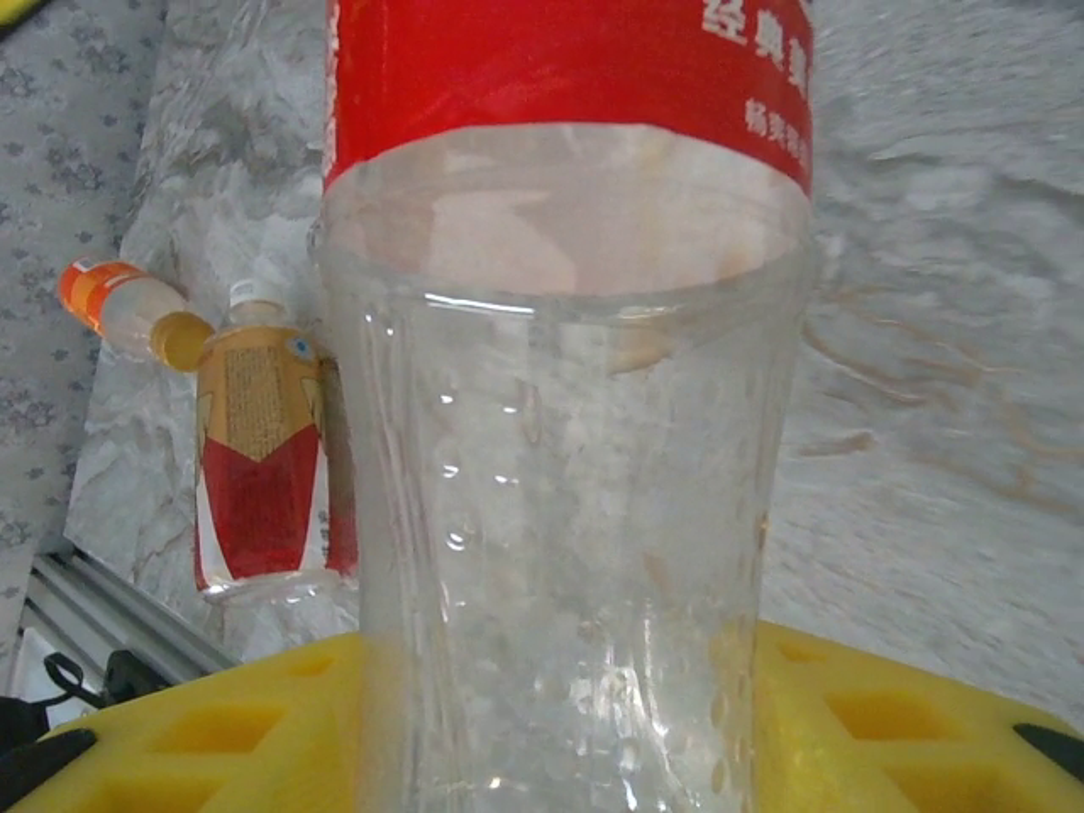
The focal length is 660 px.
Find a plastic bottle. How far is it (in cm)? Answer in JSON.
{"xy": [138, 312], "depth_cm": 46.3}
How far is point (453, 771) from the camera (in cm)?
6.4
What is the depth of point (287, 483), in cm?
32.5
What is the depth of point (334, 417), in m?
0.384
